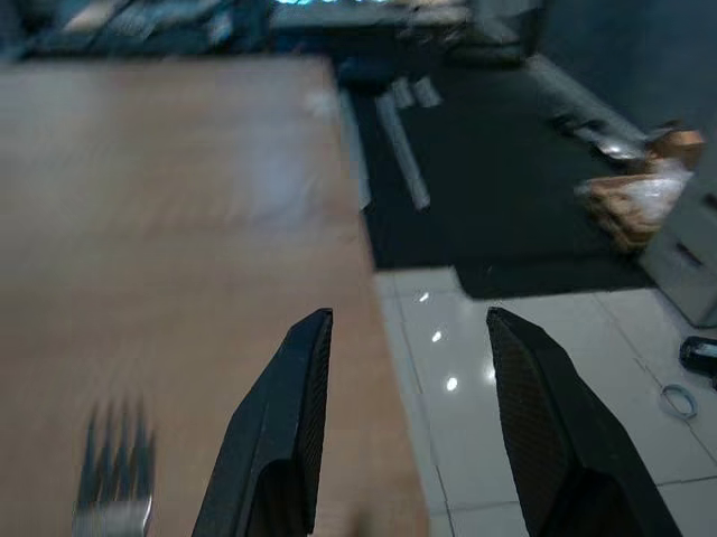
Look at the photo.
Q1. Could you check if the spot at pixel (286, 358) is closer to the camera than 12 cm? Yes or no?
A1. yes

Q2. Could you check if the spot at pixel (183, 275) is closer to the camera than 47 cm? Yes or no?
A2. yes

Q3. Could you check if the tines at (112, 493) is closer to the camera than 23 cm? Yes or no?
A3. yes

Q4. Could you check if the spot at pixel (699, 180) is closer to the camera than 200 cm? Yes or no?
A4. yes

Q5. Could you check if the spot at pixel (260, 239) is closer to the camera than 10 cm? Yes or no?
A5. no

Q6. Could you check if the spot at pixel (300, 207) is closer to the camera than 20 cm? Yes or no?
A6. no

